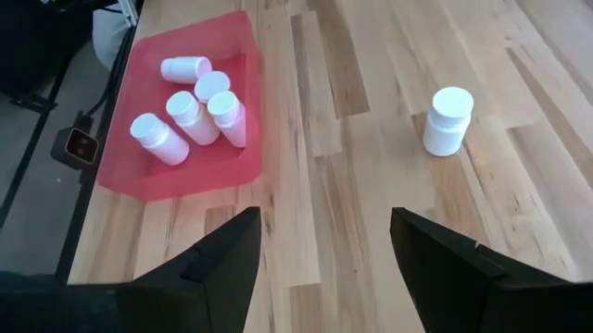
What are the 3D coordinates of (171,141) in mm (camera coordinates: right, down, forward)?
(-160, -30, 369)

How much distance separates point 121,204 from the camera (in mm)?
402

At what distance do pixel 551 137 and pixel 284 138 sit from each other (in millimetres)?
293

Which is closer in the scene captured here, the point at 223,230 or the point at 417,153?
the point at 223,230

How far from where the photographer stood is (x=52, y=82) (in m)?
2.091

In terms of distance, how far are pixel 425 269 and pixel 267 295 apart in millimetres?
255

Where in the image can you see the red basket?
(158, 176)

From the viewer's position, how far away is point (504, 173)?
0.304 metres

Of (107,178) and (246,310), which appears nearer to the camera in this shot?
(246,310)

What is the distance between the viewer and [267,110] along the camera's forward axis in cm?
41.9

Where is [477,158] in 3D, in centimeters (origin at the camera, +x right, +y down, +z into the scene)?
(18.7, -0.8, 31.8)

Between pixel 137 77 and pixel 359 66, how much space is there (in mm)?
330

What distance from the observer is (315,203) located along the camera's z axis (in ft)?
1.111

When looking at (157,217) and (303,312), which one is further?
(157,217)

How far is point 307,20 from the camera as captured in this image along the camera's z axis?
1.601ft

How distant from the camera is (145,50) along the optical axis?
17.45 inches

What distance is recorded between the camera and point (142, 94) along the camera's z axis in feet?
1.501

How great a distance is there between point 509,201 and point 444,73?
0.176 m
